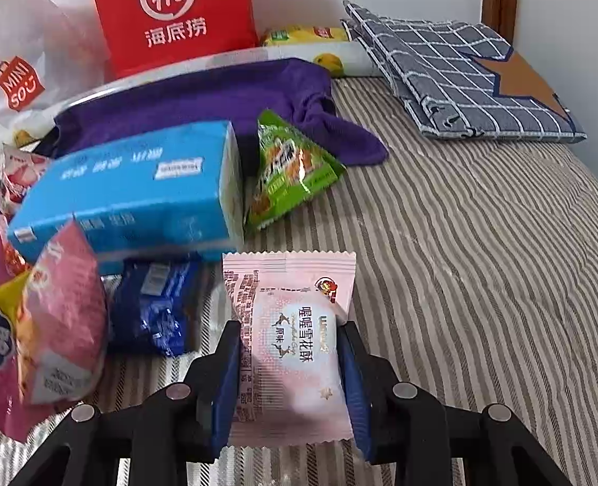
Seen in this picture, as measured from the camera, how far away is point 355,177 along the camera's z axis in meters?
0.244

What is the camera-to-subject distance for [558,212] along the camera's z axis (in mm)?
210

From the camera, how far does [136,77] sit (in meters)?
0.364

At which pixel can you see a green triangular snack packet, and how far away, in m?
(290, 172), 0.180 m

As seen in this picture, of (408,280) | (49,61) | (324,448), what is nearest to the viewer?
(324,448)

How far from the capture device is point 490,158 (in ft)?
0.856

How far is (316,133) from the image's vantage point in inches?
9.17

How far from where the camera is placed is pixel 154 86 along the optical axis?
36.0 cm

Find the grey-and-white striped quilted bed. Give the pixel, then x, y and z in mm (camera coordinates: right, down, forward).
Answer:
[505,251], at (138, 5, 184)

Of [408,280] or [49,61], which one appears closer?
[408,280]

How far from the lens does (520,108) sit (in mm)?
285

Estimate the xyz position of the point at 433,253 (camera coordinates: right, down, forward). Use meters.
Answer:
(0.083, 0.006, 0.187)

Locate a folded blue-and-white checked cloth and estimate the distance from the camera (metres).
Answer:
[458, 67], 0.344 metres

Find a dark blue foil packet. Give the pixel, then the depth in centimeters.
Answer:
(153, 308), 14.9 centimeters

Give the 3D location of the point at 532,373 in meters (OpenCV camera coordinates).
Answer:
(0.124, 0.068, 0.127)

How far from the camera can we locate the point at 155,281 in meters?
0.161

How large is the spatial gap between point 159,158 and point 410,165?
0.191 meters

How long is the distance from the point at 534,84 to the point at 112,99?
0.584 m

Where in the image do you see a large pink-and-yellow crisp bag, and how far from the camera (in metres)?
(28, 335), 0.095 metres

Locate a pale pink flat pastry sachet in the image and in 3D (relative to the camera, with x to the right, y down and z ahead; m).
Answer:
(295, 345), at (-0.001, 0.033, 0.102)

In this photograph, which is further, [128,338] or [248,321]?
[128,338]

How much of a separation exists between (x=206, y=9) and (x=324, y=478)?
0.504m

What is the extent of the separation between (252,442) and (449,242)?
165 mm
